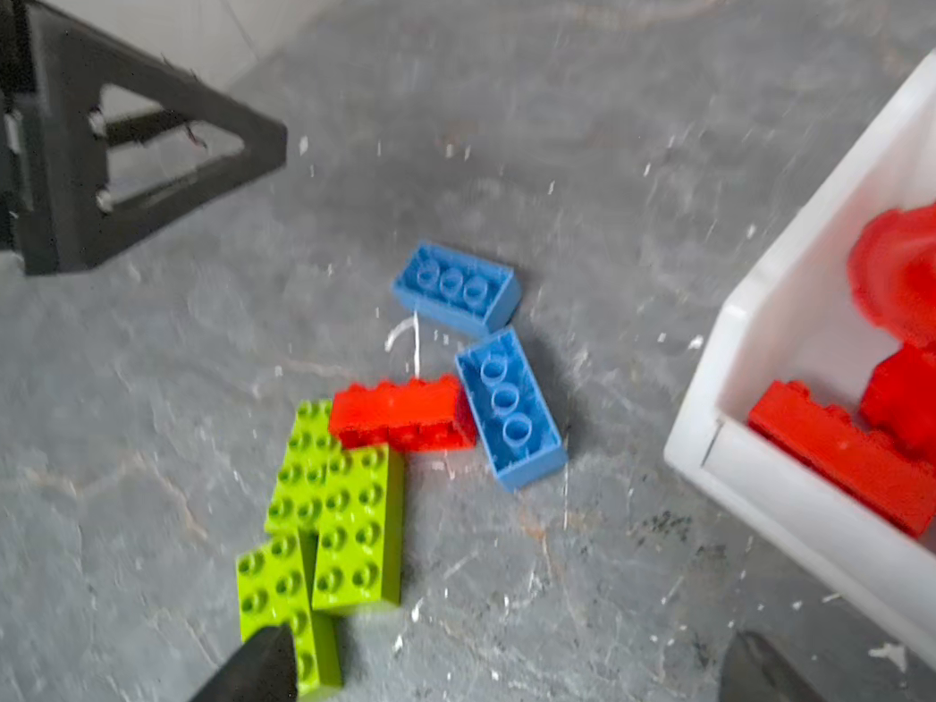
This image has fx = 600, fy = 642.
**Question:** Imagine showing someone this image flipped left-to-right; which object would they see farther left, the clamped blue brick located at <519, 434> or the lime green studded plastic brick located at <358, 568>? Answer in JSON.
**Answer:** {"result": "the clamped blue brick"}

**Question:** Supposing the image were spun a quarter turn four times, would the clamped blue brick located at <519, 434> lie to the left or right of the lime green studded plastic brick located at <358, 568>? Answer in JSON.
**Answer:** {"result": "right"}

